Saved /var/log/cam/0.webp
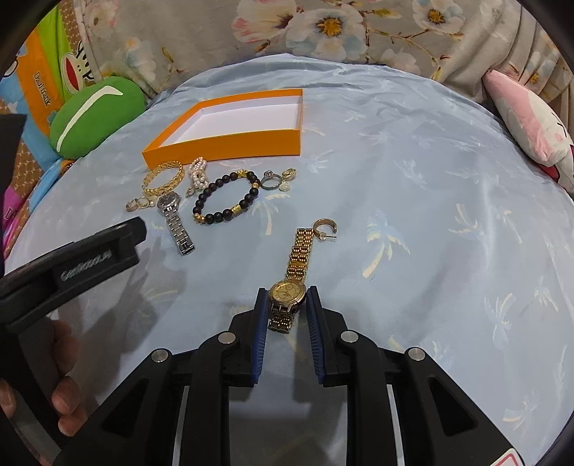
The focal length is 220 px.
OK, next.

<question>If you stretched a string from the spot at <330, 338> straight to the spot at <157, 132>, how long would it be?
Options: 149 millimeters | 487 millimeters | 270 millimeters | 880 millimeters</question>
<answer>487 millimeters</answer>
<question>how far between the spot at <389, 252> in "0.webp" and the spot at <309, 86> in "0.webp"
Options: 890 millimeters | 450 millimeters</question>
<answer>450 millimeters</answer>
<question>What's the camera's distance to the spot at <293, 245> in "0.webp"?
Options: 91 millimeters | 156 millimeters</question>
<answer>156 millimeters</answer>
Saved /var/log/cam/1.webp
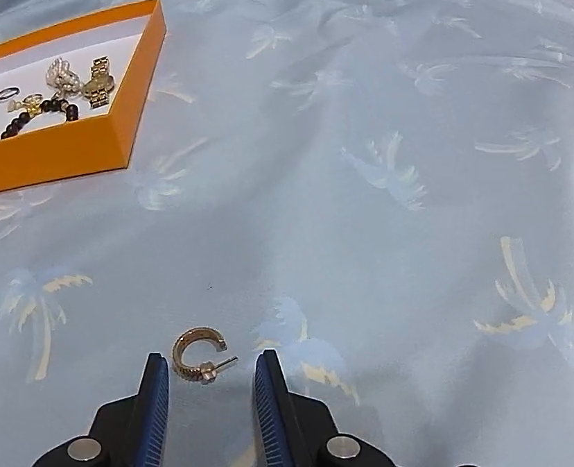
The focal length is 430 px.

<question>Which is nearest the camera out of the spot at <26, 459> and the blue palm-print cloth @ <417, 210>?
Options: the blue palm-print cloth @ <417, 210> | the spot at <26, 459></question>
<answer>the spot at <26, 459></answer>
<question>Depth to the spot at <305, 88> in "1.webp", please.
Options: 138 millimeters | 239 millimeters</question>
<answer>239 millimeters</answer>
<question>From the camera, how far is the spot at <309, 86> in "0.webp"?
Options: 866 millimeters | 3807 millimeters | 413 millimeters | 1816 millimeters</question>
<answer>413 millimeters</answer>
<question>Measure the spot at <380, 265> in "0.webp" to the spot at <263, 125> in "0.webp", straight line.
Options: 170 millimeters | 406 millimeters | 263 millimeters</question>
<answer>263 millimeters</answer>
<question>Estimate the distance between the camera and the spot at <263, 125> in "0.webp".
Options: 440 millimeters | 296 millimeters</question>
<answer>296 millimeters</answer>
